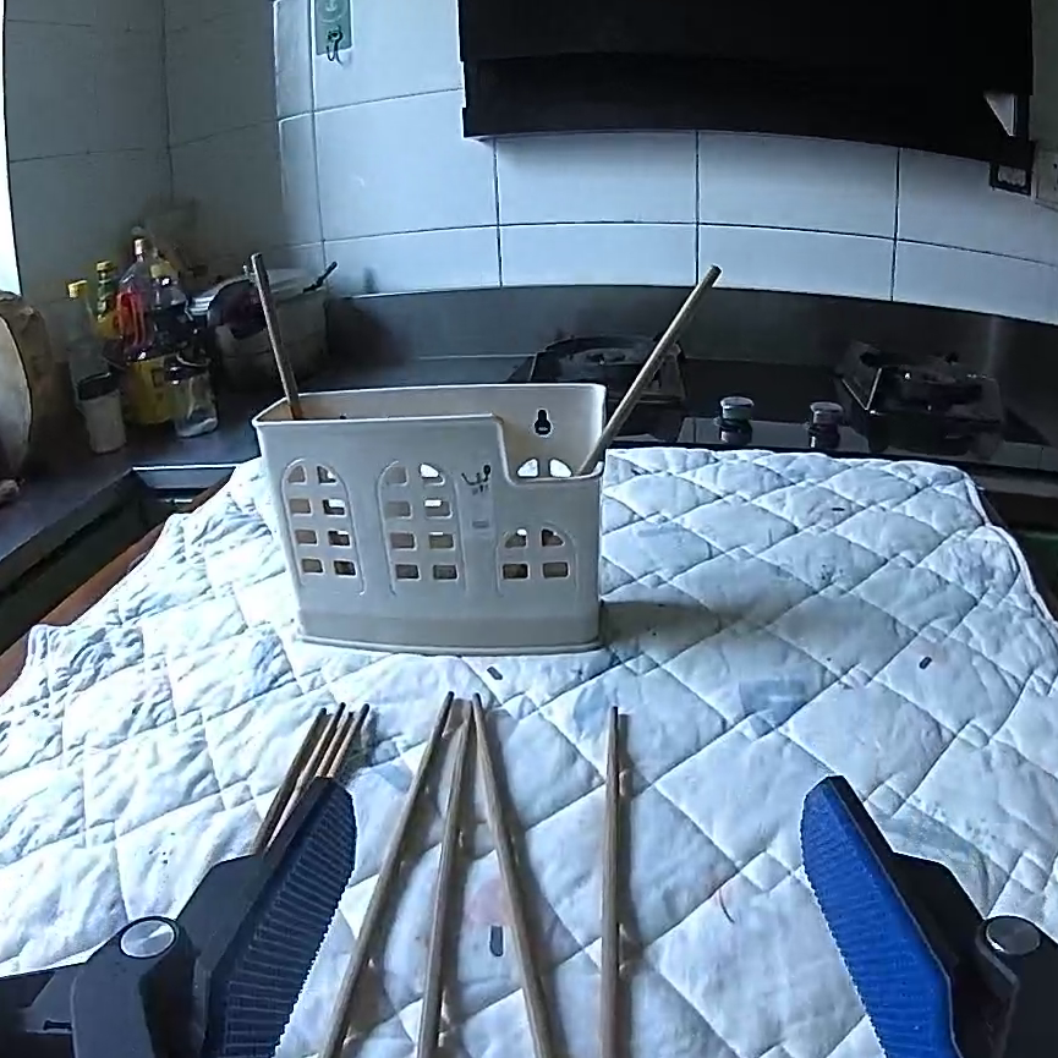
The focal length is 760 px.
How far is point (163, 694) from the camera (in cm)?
40.9
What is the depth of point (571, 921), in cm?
27.9
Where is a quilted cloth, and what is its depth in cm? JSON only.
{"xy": [802, 615], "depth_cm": 46.6}
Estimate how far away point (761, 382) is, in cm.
104.2
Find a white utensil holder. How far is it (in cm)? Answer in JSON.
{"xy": [436, 516], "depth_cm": 40.1}
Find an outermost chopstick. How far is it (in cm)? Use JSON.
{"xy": [394, 853], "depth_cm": 30.1}
